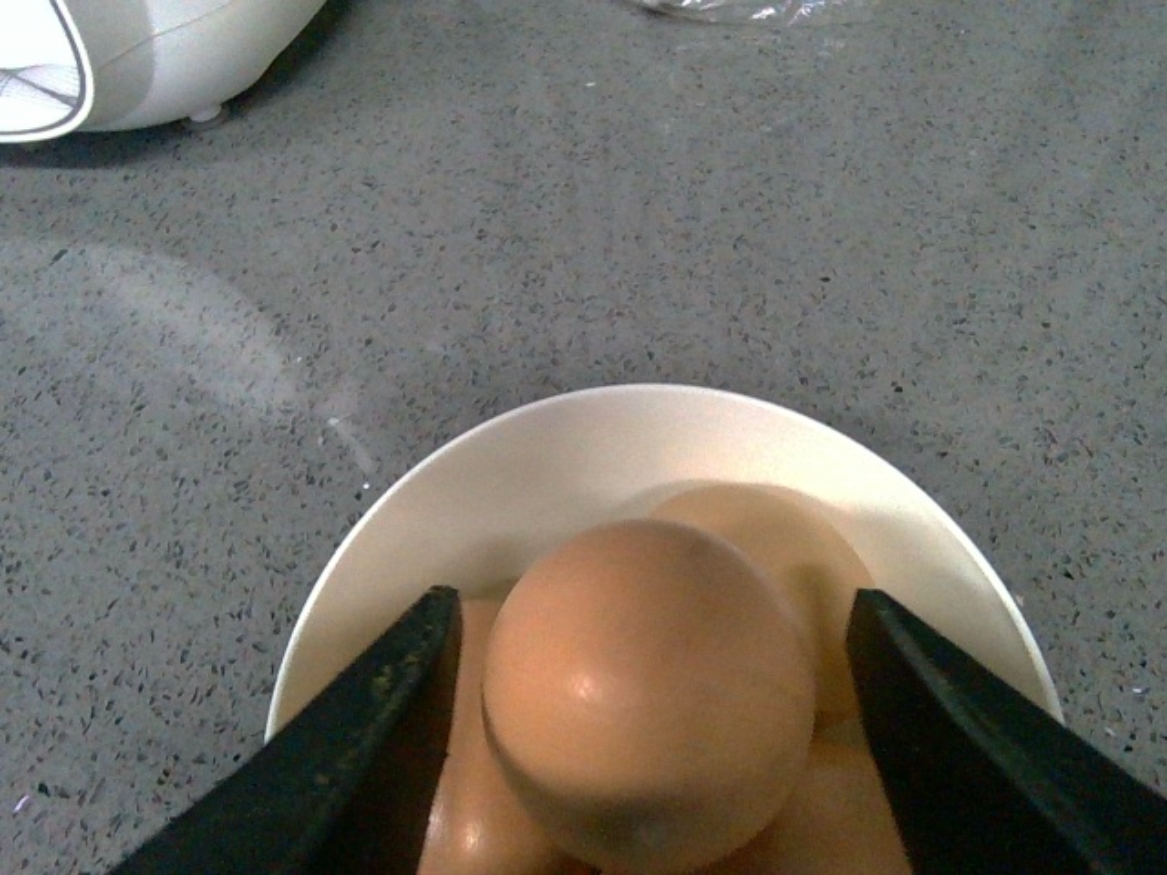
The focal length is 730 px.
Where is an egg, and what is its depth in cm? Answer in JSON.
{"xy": [650, 679], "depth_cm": 7.2}
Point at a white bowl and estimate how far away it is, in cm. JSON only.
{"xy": [566, 463], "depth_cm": 14.2}
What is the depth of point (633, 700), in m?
0.072
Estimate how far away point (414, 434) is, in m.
0.193
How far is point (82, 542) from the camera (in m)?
0.182
